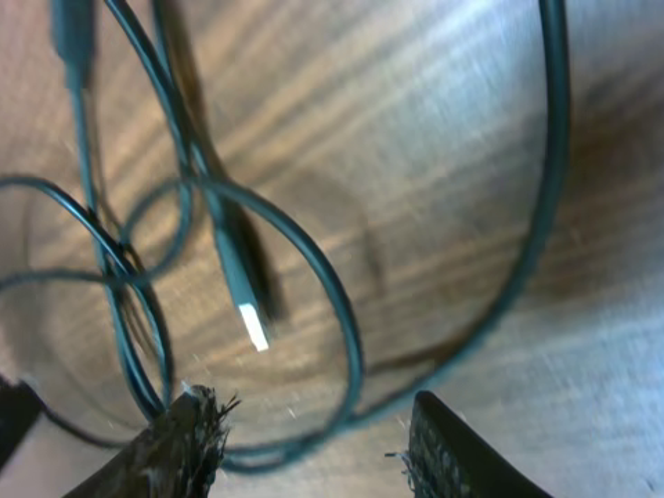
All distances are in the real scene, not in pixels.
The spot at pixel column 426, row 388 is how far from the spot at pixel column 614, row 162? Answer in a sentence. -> The straight-line distance between the spot at pixel column 614, row 162 and the spot at pixel column 426, row 388 is 7.5 centimetres.
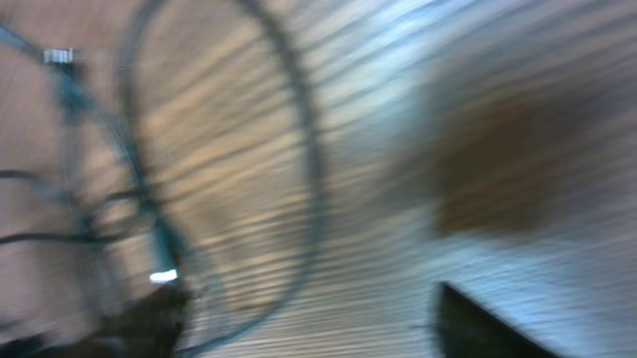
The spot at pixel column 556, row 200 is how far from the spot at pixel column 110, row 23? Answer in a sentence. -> The straight-line distance between the spot at pixel column 110, row 23 and the spot at pixel column 556, row 200 is 19.1 centimetres.
